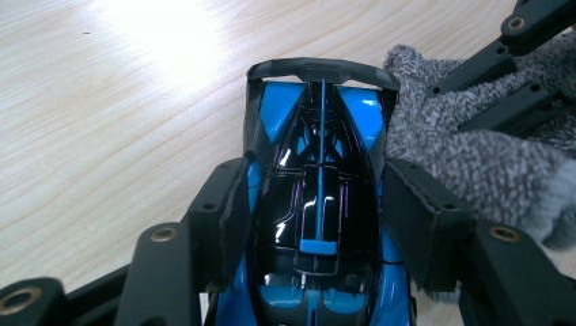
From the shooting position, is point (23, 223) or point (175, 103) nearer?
point (23, 223)

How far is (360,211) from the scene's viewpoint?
0.292 ft

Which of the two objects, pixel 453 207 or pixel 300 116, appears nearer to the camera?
pixel 453 207

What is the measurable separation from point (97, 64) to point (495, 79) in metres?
0.212

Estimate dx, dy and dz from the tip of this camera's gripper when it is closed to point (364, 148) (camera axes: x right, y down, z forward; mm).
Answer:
(18, -13, -6)

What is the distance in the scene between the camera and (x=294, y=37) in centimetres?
19.9

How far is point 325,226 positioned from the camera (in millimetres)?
84

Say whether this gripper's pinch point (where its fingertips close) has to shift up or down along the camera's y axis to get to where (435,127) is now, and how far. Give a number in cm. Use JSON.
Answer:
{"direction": "up", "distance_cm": 2.2}

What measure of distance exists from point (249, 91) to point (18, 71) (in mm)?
153

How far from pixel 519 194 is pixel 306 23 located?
0.169 metres

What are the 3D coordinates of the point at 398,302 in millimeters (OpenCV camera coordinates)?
(34, 42, 89)

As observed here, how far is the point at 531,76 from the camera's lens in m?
0.119

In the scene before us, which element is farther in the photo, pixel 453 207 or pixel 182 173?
pixel 182 173

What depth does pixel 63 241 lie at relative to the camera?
12.4cm

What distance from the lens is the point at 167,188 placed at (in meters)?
0.138

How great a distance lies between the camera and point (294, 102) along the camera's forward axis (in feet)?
0.391

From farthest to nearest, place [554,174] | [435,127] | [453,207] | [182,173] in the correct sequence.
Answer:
[182,173] > [435,127] > [554,174] > [453,207]

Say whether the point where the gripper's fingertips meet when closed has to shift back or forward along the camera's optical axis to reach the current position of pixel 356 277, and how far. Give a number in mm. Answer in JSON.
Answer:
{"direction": "back", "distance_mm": 20}

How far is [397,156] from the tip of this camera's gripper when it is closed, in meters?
0.035

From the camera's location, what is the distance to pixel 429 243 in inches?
2.66

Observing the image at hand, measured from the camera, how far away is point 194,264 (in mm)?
62

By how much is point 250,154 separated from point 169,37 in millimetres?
136

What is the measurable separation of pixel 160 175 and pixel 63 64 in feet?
0.345

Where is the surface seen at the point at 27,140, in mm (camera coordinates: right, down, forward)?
(-132, -12, 148)

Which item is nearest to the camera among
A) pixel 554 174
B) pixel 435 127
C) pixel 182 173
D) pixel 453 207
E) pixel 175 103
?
pixel 453 207

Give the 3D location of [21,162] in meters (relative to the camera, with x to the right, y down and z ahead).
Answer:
(-0.129, 0.000, 0.142)

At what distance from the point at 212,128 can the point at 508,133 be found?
5.31 inches
